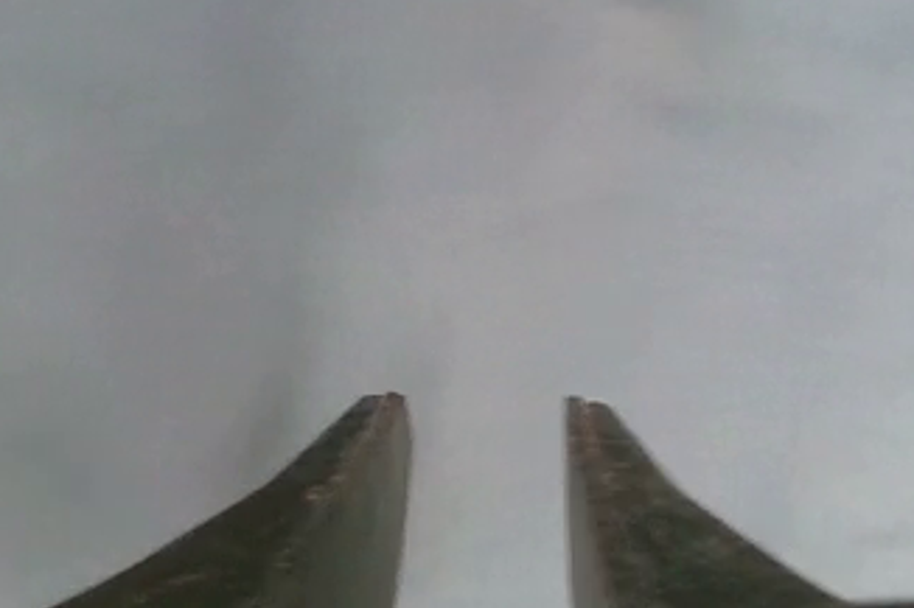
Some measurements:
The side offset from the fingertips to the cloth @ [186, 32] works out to 5.0 centimeters left.
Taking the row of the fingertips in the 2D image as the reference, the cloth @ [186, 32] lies above it.
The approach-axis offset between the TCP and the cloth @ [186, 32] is 6.7 centimeters.
